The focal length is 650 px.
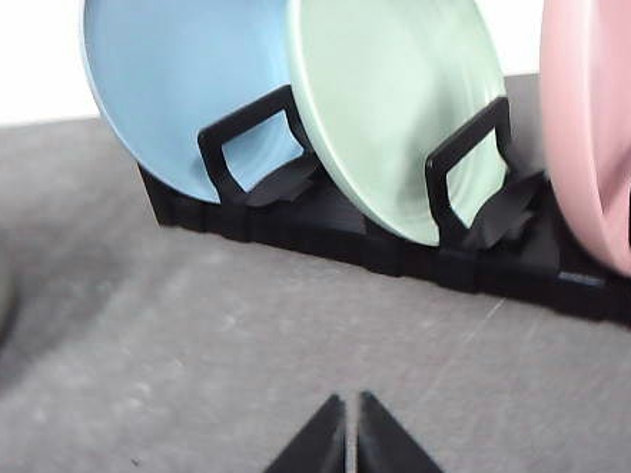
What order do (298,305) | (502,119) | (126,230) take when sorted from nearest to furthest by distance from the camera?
1. (298,305)
2. (502,119)
3. (126,230)

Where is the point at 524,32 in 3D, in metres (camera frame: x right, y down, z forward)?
(0.215, -0.210, 0.665)

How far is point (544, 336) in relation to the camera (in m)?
0.32

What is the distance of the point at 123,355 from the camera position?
0.37 m

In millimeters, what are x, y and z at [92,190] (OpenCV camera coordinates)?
(-199, -41, 594)

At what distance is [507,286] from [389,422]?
10.03 inches

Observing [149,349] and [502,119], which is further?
[502,119]

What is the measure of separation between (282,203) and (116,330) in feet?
0.50

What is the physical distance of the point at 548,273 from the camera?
32.9 cm

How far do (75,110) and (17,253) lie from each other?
0.36m

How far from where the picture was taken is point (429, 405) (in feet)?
0.96

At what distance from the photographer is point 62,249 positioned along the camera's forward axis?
499 millimetres

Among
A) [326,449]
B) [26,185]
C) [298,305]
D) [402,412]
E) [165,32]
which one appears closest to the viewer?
[326,449]

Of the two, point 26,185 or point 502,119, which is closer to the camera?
point 502,119

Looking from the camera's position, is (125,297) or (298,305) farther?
(125,297)

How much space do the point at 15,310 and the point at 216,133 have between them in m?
0.18

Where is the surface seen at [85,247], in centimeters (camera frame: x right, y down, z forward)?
(-17.2, 0.9, 49.6)

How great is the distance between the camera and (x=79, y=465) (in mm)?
298

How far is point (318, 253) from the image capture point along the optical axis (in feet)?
1.40

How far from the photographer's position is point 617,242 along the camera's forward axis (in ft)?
0.94

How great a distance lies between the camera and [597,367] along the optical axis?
0.29 metres

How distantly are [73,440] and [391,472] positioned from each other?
0.26 m

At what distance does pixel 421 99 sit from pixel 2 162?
48.8 centimetres
